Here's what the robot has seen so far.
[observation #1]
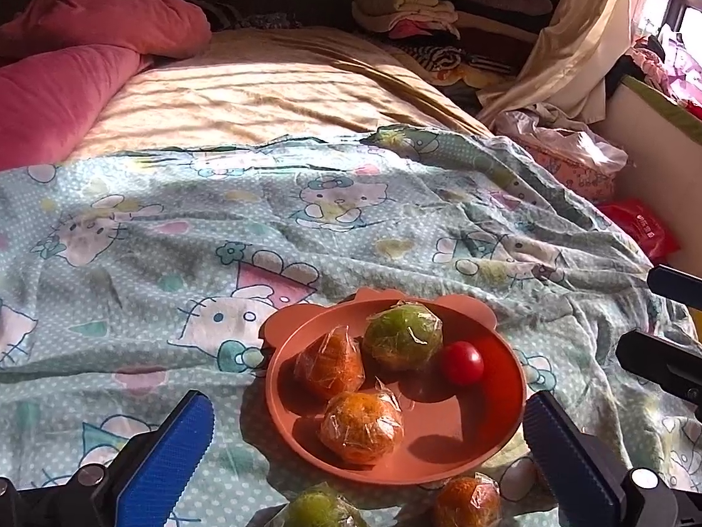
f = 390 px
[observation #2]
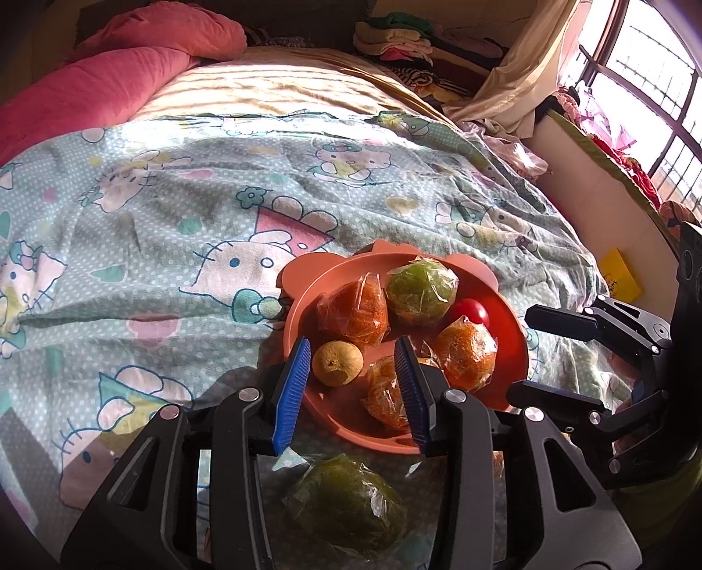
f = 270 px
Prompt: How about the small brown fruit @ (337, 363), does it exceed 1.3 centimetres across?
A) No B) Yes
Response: B

